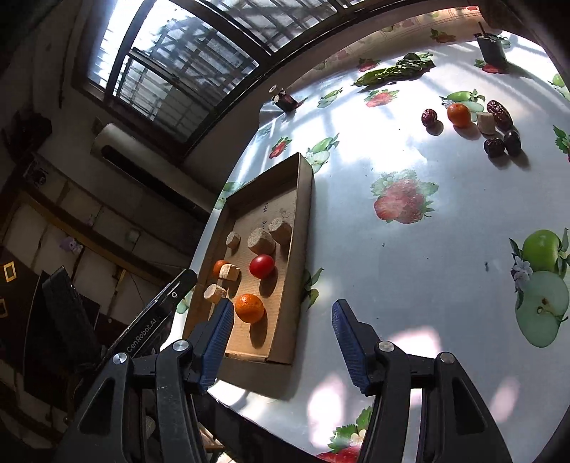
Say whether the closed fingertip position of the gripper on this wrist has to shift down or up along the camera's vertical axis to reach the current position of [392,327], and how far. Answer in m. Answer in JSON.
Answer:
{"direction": "down", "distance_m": 0.028}

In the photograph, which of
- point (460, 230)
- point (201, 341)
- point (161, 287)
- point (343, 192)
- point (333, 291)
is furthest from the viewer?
point (161, 287)

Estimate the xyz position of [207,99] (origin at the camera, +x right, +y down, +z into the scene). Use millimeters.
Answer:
(-593, -1174, 1394)

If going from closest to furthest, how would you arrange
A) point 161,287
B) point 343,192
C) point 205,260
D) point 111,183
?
point 343,192, point 205,260, point 111,183, point 161,287

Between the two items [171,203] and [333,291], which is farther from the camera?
[171,203]

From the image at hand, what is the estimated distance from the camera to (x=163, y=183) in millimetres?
1663

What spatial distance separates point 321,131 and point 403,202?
0.868ft

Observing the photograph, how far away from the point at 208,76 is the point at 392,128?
160.9cm

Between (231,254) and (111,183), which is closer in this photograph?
(231,254)

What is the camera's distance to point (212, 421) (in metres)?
0.20

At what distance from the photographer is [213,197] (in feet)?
6.68

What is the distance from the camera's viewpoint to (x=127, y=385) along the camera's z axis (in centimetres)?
5.0

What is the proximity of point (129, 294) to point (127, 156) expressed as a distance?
1251mm

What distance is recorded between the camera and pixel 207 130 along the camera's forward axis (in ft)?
4.99

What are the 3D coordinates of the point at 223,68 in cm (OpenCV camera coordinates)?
(-41.5, -126.0, 113.6)

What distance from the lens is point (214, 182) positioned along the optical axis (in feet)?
6.67

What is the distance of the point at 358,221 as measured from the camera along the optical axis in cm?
22.5

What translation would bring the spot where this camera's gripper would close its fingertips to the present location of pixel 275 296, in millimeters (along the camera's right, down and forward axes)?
(-8, 23, 125)

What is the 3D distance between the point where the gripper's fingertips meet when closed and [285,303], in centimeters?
7.4

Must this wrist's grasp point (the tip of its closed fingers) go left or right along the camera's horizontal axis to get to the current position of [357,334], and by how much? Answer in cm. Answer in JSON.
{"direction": "right", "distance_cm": 3.1}

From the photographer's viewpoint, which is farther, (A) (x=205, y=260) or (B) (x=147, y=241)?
(B) (x=147, y=241)

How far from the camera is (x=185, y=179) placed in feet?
6.05

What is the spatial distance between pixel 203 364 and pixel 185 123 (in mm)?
2176

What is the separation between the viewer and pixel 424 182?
0.604ft

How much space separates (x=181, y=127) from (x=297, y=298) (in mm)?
2142

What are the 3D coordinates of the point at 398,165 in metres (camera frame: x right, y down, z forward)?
(0.137, -0.095, 0.218)

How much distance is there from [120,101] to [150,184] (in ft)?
3.25
